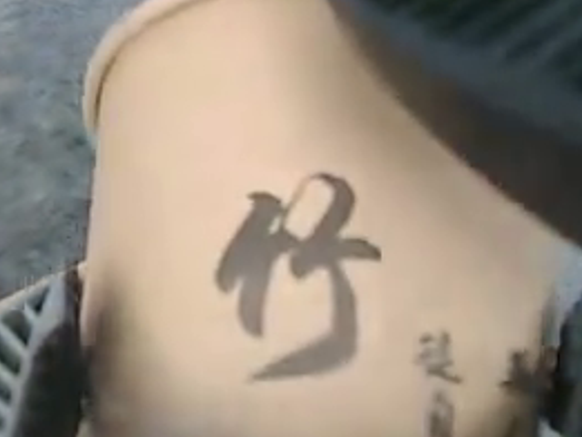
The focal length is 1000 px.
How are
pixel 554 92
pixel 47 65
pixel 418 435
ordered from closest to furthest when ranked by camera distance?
pixel 554 92 → pixel 418 435 → pixel 47 65

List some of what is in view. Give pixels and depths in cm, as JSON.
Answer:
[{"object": "paper cup", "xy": [190, 110], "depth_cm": 11.6}]

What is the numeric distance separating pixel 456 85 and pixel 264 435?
0.134ft

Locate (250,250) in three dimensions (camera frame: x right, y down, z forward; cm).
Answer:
(-0.4, 0.3, 10.8)

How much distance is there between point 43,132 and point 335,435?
0.26 metres

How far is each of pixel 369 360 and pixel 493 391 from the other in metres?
0.01

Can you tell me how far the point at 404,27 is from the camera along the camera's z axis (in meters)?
0.09

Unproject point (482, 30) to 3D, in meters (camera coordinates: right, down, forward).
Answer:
(0.016, -0.016, 0.087)

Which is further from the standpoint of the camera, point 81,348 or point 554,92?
point 81,348

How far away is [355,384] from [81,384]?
0.03m

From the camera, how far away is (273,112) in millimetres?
111

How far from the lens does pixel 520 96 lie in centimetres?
7.8

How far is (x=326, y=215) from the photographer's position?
0.352 feet

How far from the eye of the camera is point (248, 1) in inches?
4.57

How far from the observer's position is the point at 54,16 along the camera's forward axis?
36.8cm

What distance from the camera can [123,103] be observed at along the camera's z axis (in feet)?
0.41

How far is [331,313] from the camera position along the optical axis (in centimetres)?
10.5

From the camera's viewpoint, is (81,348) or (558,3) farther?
(81,348)
